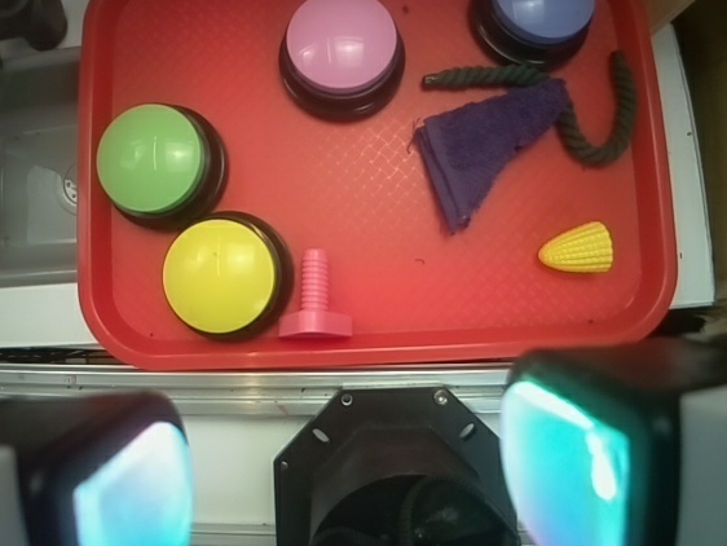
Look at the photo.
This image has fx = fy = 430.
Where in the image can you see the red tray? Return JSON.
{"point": [360, 324]}

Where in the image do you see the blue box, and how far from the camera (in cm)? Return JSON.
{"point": null, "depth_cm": null}

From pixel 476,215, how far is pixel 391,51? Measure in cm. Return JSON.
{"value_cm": 12.1}

